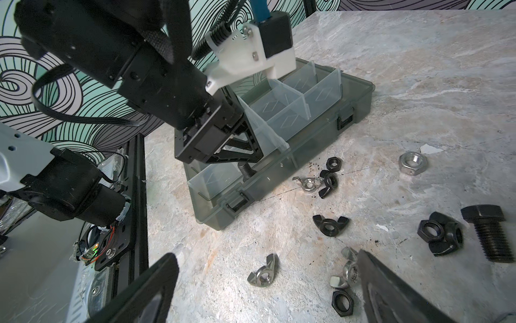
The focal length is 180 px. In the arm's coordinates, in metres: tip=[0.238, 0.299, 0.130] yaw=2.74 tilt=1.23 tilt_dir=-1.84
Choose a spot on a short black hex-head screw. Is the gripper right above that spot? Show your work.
Short black hex-head screw: pixel (245, 169)
Going straight down, the gripper lands at: (307, 297)
Offset right in the picture: about -0.060 m
Offset up in the picture: about 0.142 m
Picture right, in the arm's axes = (cos(yaw), sin(yaw)) = (cos(2.74), sin(2.74)) = (-0.920, 0.391)
Picture up, in the arm's axes = (-sin(yaw), cos(yaw)) = (-0.391, -0.920)
Move = offset right * picture right + offset up * picture up = -0.060 * (-0.920, 0.391) + 0.142 * (-0.391, -0.920) = (0.000, -0.154) m
New position = tip + move = (0.238, 0.299) + (0.000, -0.154) = (0.238, 0.145) m
Length of the move = sqrt(0.000^2 + (-0.154)^2) = 0.154 m
Lined up (within 0.02 m)? 0.154 >= 0.02, so no
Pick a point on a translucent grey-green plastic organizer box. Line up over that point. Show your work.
Translucent grey-green plastic organizer box: pixel (312, 143)
Going straight down, the gripper lands at: (307, 297)
Offset right in the picture: about 0.040 m
Offset up in the picture: about 0.162 m
Picture right, in the arm's axes = (cos(yaw), sin(yaw)) = (cos(2.74), sin(2.74)) = (-0.920, 0.391)
Picture up, in the arm's axes = (-sin(yaw), cos(yaw)) = (-0.391, -0.920)
Move = offset right * picture right + offset up * picture up = 0.040 * (-0.920, 0.391) + 0.162 * (-0.391, -0.920) = (-0.100, -0.133) m
New position = tip + move = (0.238, 0.299) + (-0.100, -0.133) = (0.138, 0.166) m
Length of the move = sqrt((-0.100)^2 + (-0.133)^2) = 0.166 m
Lined up already (within 0.02 m)? 0.166 >= 0.02, so no
